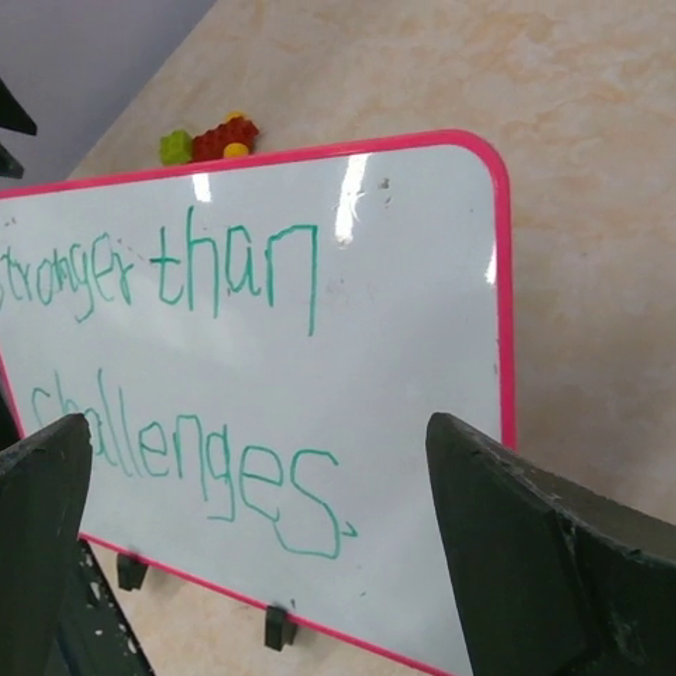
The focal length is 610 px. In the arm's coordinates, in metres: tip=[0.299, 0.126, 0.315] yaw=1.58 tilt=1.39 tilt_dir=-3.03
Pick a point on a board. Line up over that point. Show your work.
Board: at (248, 306)
Where the gripper would land: (496, 573)
Offset right in the picture ≈ -0.080 m
Offset up in the picture ≈ 0.125 m
Picture right, in the arm's axes = (cos(yaw), sin(yaw)) = (cos(1.58), sin(1.58)) = (-0.009, 1.000)
Picture up, in the arm's axes = (-sin(yaw), cos(yaw)) = (-1.000, -0.009)
Move = offset right * picture right + offset up * picture up = -0.080 * (-0.009, 1.000) + 0.125 * (-1.000, -0.009) = (-0.124, -0.081) m
Goal = tip + move = (0.299, 0.126) + (-0.124, -0.081) = (0.175, 0.045) m
Length of the move = sqrt((-0.124)^2 + (-0.081)^2) = 0.148 m
Lined up before moving (within 0.02 m)? 0.148 >= 0.02, so no
